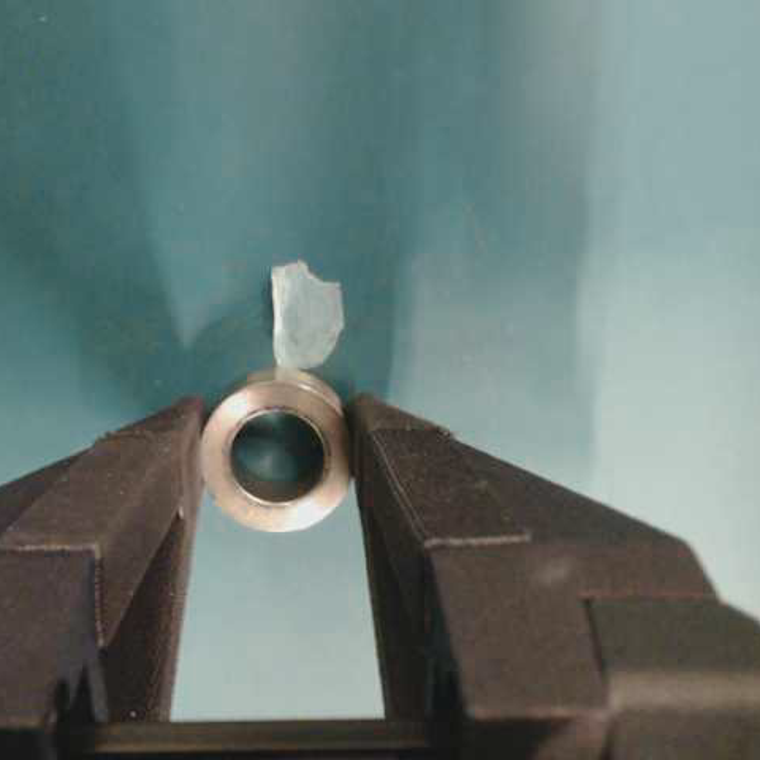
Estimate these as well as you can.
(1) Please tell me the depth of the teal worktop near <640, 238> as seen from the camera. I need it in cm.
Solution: 16.4
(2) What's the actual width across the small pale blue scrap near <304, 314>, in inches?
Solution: 0.5
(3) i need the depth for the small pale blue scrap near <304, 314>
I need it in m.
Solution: 0.166
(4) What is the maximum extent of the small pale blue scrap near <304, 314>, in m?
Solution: 0.017
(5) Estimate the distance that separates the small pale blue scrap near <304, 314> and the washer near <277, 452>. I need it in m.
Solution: 0.027
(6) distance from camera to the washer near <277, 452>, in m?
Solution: 0.178
